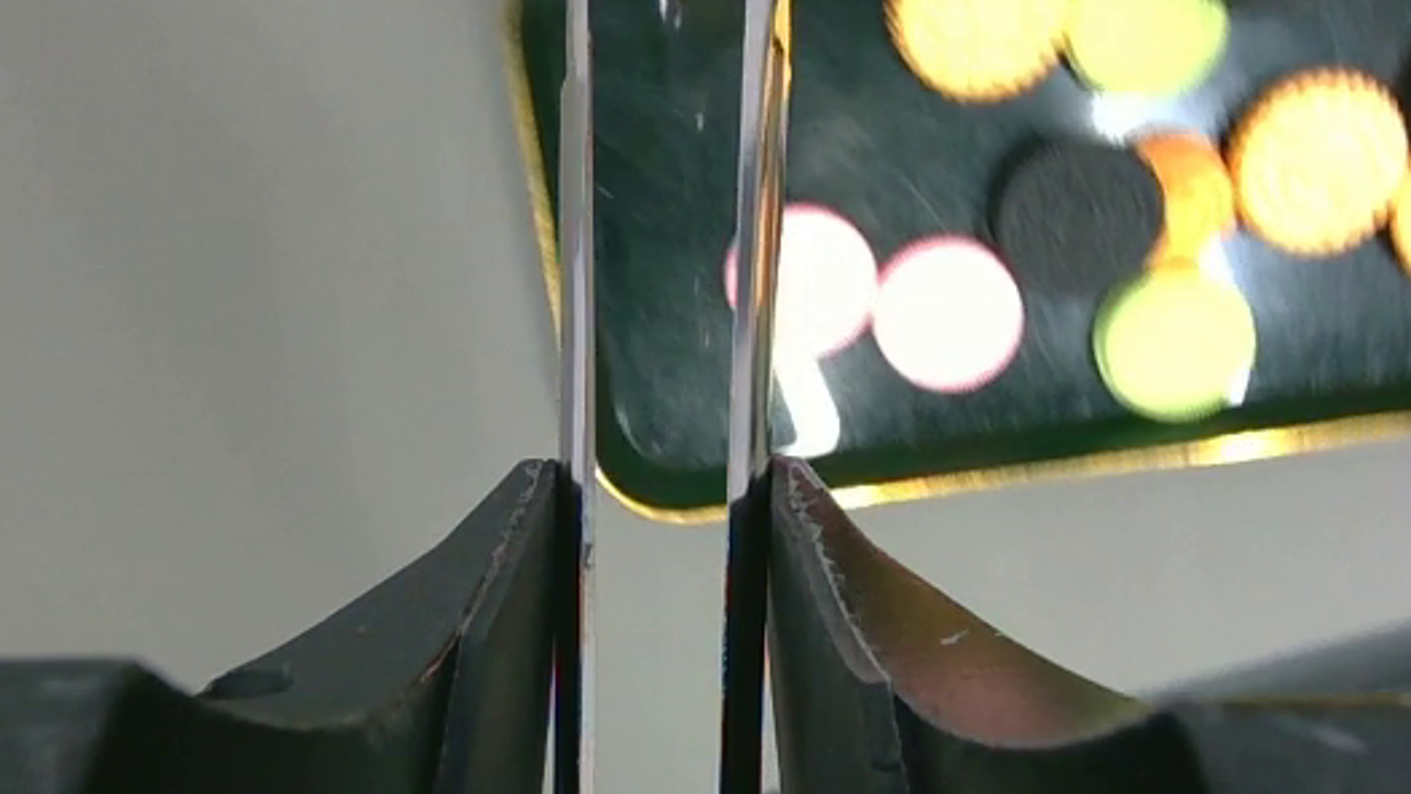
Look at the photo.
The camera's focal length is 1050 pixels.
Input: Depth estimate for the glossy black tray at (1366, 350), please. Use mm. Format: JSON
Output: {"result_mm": 319}
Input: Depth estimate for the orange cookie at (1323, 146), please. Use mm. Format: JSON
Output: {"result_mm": 295}
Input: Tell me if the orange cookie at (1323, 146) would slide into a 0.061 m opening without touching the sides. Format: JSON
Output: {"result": true}
